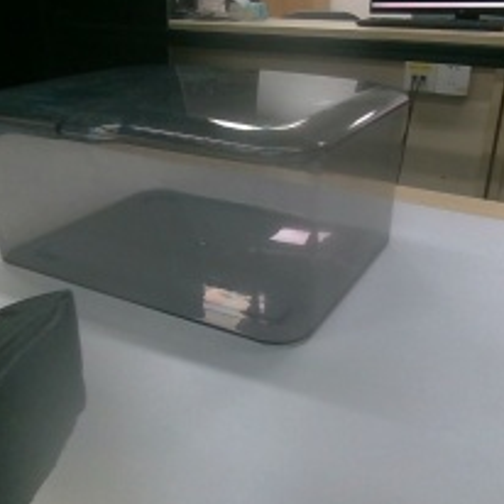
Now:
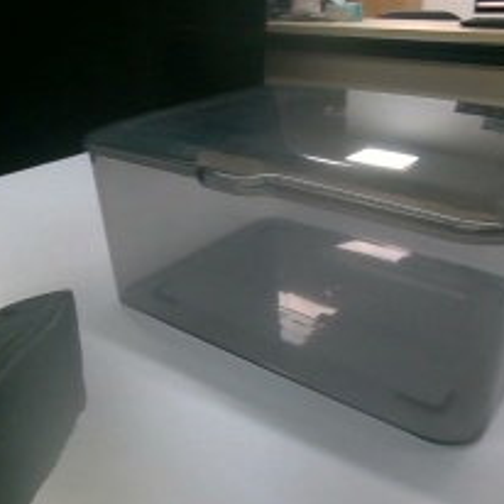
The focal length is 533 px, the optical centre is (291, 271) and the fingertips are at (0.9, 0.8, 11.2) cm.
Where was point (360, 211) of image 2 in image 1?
[191, 148]
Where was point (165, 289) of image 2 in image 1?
[48, 249]
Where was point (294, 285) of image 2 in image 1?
[169, 240]
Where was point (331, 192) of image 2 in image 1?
[168, 135]
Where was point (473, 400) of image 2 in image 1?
[302, 310]
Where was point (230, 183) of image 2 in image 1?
[82, 133]
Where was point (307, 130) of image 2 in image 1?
[158, 93]
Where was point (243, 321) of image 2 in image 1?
[118, 269]
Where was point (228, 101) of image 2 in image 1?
[98, 76]
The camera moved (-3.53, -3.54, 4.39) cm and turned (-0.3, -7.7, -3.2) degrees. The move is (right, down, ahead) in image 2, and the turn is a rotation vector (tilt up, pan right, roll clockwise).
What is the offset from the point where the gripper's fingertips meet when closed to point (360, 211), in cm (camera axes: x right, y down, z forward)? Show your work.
Same point in image 1: (191, 148)
Lens distortion: small
Without the rotation = (191, 148) rotated by (0.3, 7.7, 3.2) degrees = (271, 144)
Shift in x = 271 - 360 = -89 px
Pixels from centre = 271 - 291 = -20 px
Depth = (focal length × move right - pixels from centre × move ahead) / shift = (533 × (-3.53) - (-20) × 4.39) / (-89) = (-1881.49 - (-87.8)) / (-89) = -1793.69 / (-89) = 20.2 cm
Right of the camera = (x - centre x) × depth / focal length = (360 - 291) × 20.2 / 533 = 2.6 cm
Down from the camera = (y - centre y) × depth / focal length = (211 - 271) × 20.2 / 533 = -2.3 cm
Offset = (right, down, depth) - fingertips = (2.6, -2.3, 20.2) - (0.9, 0.8, 11.2) = (1.7, -3.1, 9.0) cm
Between the fingers? no
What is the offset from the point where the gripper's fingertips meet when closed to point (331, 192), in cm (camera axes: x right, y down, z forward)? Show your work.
Same point in image 1: (168, 135)
Lens distortion: small
Without the rotation = (168, 135) rotated by (0.3, 7.7, 3.2) degrees = (249, 130)
Shift in x = 249 - 331 = -82 px
Pixels from centre = 249 - 291 = -42 px
Depth = (focal length × move right - pixels from centre × move ahead) / shift = (533 × (-3.53) - (-42) × 4.39) / (-82) = (-1881.49 - (-184.38)) / (-82) = -1697.11 / (-82) = 20.7 cm
Right of the camera = (x - centre x) × depth / focal length = (331 - 291) × 20.7 / 533 = 1.6 cm
Down from the camera = (y - centre y) × depth / focal length = (192 - 271) × 20.7 / 533 = -3.1 cm
Offset = (right, down, depth) - fingertips = (1.6, -3.1, 20.7) - (0.9, 0.8, 11.2) = (0.7, -3.9, 9.5) cm
Between the fingers? no
